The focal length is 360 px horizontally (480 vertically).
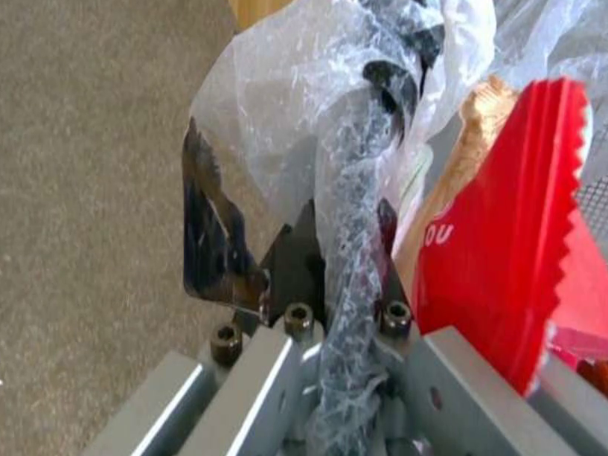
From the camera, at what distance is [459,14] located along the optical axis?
124 millimetres

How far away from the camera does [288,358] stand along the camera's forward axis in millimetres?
86

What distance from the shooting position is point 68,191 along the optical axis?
0.405 meters

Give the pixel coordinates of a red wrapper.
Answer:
(514, 244)

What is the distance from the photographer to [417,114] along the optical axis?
123 mm

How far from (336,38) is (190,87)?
1.375 ft

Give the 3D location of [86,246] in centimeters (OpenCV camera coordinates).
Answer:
(-23.7, 1.5, 38.7)

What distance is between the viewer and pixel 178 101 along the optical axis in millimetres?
478

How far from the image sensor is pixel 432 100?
0.409 ft

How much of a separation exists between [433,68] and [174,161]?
0.383 m

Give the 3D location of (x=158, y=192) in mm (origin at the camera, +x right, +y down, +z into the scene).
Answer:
(-173, -32, 426)

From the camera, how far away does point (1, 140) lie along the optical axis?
0.411 m

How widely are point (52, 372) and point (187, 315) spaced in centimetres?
13.1

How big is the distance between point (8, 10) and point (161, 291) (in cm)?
38.1

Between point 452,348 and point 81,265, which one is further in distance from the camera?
point 81,265

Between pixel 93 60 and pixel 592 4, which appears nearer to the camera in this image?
pixel 592 4

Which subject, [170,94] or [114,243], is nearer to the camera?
[114,243]

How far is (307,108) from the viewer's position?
0.119 meters
